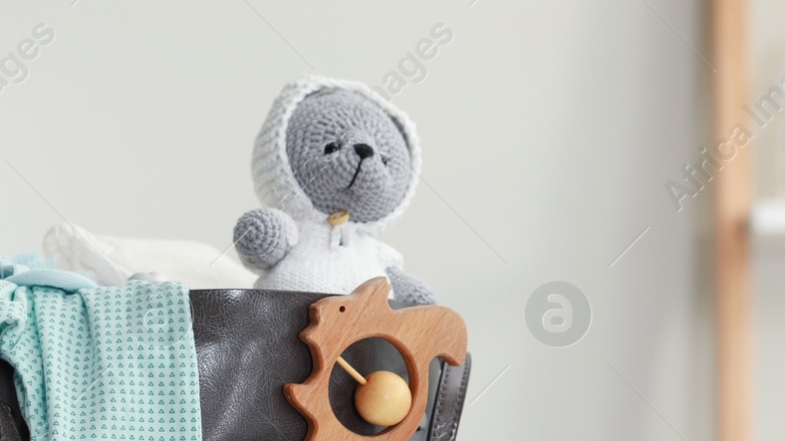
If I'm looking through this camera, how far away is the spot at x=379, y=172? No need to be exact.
Roughly 106 centimetres
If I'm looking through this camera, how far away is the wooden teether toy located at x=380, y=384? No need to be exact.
Roughly 97 centimetres
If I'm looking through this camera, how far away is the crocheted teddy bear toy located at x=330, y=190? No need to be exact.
Roughly 106 centimetres
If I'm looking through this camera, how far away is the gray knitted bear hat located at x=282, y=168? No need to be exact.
Roughly 106 centimetres
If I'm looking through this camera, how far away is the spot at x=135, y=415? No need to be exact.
Roughly 94 centimetres
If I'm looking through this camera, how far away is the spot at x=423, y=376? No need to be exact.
Roughly 99 centimetres
